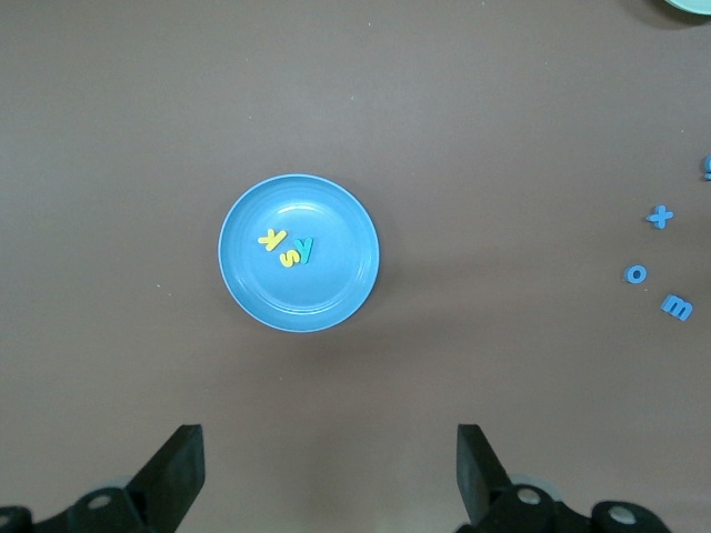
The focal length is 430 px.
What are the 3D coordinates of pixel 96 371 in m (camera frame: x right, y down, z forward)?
(-0.358, 0.136, 0.581)

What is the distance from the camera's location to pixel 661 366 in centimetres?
59.3

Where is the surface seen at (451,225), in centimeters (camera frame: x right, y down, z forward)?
(11.8, -5.8, 55.1)

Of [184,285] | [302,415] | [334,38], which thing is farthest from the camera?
[302,415]

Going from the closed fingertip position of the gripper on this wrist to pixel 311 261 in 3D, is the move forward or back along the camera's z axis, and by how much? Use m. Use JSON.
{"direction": "forward", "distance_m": 0.386}

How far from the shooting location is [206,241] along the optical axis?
549mm

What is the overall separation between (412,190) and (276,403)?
342mm

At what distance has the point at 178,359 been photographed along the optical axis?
0.58 meters

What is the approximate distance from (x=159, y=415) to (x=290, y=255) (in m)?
0.30

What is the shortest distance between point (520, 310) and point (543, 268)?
63 mm

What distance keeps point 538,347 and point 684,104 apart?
0.35 meters

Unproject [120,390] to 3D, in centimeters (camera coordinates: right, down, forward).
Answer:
(-32.8, 16.4, 58.7)

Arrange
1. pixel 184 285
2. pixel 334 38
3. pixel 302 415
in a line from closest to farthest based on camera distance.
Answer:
pixel 334 38
pixel 184 285
pixel 302 415

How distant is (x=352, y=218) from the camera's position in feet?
1.76

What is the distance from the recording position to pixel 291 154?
0.53 m

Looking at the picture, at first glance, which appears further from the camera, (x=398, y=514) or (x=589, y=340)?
(x=398, y=514)

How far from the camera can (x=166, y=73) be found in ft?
1.67

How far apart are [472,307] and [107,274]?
0.48 m

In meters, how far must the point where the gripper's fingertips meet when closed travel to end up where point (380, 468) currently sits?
0.51

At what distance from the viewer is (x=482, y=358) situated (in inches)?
23.08

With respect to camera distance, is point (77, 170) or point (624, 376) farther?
point (624, 376)

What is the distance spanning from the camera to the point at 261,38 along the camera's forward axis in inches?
19.83

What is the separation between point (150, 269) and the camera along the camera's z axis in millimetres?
555

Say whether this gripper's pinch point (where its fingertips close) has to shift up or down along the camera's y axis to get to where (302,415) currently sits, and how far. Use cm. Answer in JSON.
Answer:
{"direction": "down", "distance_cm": 13.9}

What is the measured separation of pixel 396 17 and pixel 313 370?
45.3 cm

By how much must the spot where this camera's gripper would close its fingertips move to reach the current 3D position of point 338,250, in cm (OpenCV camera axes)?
(-1.6, -8.9, 38.4)

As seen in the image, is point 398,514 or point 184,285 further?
point 398,514
